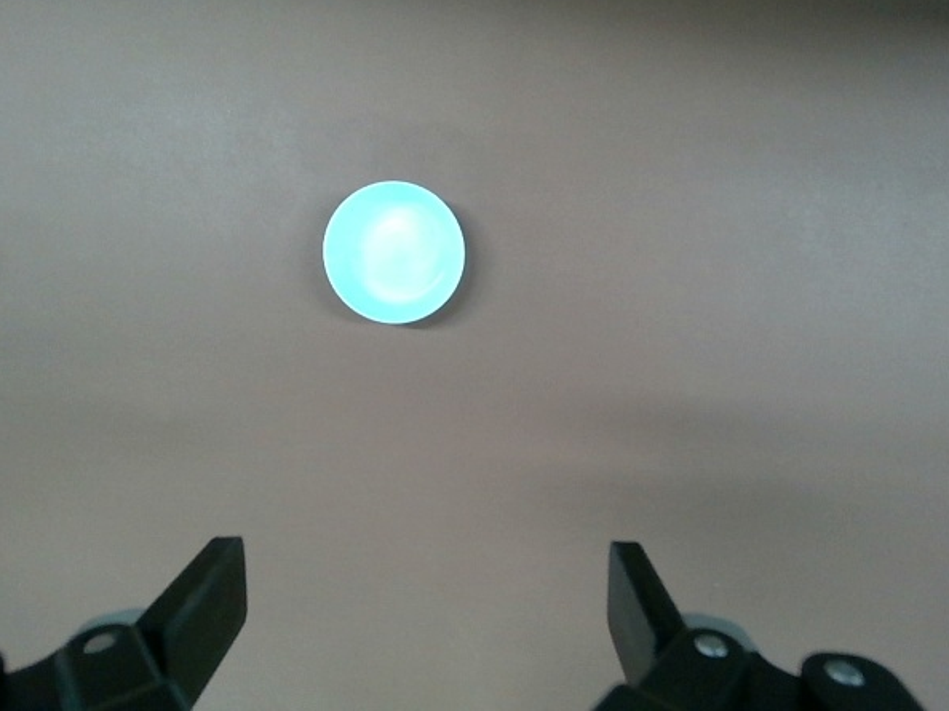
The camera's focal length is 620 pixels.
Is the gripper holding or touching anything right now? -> No, the gripper's fingers are open and not holding or touching anything.
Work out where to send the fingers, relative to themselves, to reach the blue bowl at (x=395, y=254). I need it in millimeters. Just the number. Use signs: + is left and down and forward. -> +56, -81, +411
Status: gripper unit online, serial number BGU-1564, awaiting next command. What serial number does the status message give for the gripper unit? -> BGU-1564
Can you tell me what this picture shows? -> A round, pale turquoise object sits on a plain greyish-beige surface, with two black gripper fingers reaching in from the bottom corners.
